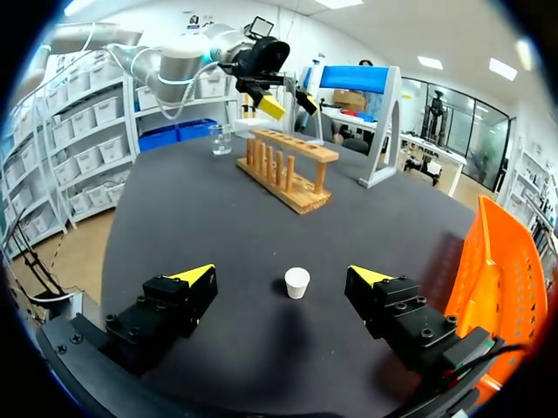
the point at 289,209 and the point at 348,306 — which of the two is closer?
the point at 348,306

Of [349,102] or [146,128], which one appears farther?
[349,102]

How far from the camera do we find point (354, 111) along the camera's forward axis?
9.581 ft

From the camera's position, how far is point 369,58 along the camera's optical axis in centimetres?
308.6

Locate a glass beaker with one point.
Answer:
[221, 139]

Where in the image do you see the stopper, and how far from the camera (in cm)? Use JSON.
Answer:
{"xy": [298, 281], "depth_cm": 14.5}

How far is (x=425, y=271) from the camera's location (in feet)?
0.55

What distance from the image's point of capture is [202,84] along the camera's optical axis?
1.39 metres

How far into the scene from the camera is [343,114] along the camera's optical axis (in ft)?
6.76

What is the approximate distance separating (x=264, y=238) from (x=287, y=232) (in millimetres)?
31

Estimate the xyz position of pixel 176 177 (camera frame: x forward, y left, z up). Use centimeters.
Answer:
(37.4, 24.6, 6.1)

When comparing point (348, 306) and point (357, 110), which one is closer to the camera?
point (348, 306)

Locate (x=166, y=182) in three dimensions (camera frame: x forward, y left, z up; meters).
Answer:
(0.351, 0.260, 0.047)

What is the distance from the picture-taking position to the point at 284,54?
249 millimetres

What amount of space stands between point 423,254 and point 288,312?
19.8 cm

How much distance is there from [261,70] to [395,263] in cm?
36.9

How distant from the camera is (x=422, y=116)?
12.542 ft

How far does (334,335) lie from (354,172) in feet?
1.22

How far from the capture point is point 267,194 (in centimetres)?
31.6
